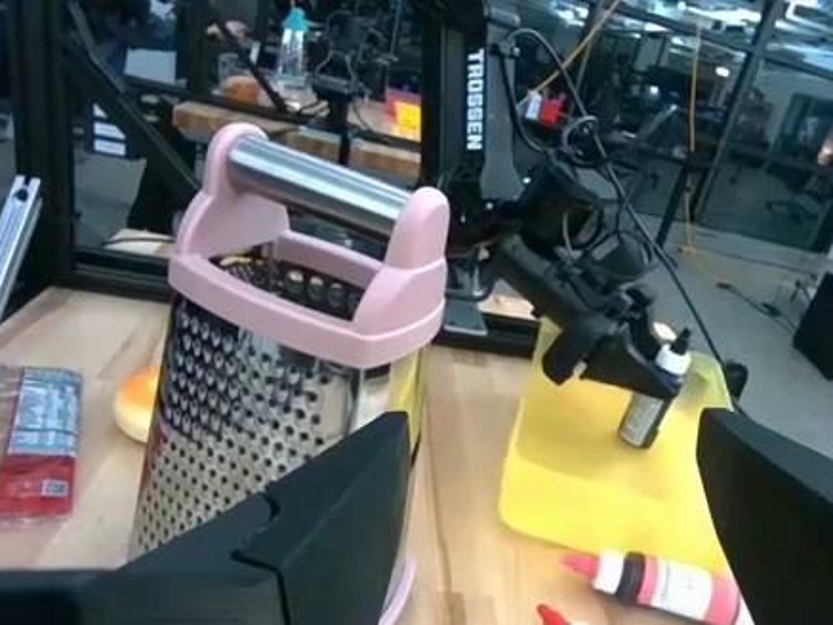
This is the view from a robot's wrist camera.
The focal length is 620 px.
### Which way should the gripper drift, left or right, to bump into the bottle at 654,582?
right

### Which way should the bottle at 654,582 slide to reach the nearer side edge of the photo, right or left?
right

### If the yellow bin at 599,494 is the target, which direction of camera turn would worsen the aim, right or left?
left

